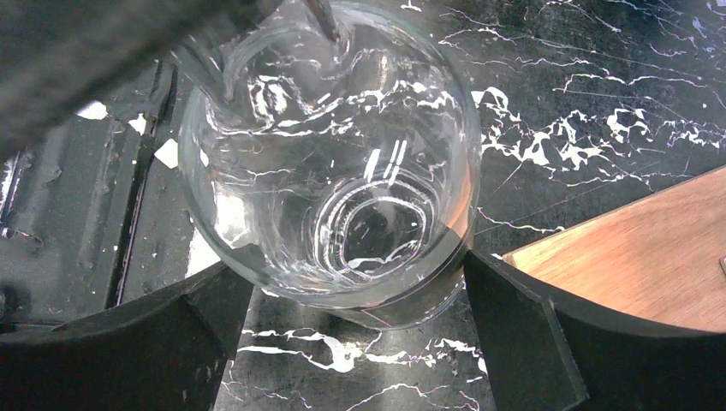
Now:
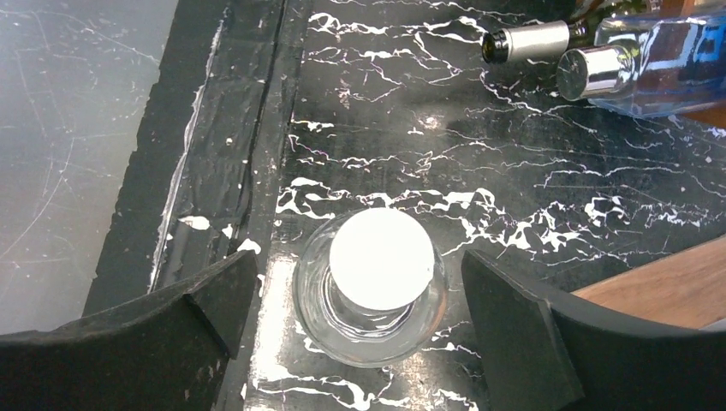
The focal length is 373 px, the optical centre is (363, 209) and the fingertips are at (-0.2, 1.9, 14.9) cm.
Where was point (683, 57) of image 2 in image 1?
out of view
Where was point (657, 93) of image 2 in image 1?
out of view
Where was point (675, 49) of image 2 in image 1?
out of view
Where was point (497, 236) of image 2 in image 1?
[511, 148]
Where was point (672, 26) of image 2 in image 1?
out of view
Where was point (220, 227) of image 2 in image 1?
[125, 116]
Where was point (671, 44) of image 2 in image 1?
out of view
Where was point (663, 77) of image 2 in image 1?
out of view
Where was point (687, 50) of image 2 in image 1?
out of view
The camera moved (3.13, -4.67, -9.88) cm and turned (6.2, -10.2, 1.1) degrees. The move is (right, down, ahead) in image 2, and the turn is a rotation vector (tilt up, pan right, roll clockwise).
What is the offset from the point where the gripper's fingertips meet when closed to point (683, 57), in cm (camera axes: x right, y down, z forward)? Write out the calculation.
Same point in image 1: out of view, so can't triangulate
Depth ≈ 23.2 cm
Right of the camera ≈ 20.2 cm
Down from the camera ≈ -9.6 cm
From the fingertips = (right, down, depth) - fingertips = (20.2, -9.6, 23.2) - (-0.2, 1.9, 14.9) = (20.4, -11.5, 8.3) cm
Would the fingertips close on that exact spot? no
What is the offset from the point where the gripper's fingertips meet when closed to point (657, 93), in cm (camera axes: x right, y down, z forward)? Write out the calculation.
Same point in image 1: out of view, so can't triangulate
Depth ≈ 24.2 cm
Right of the camera ≈ 19.4 cm
Down from the camera ≈ -7.6 cm
From the fingertips = (right, down, depth) - fingertips = (19.4, -7.6, 24.2) - (-0.2, 1.9, 14.9) = (19.6, -9.5, 9.3) cm
Would the fingertips close on that exact spot? no
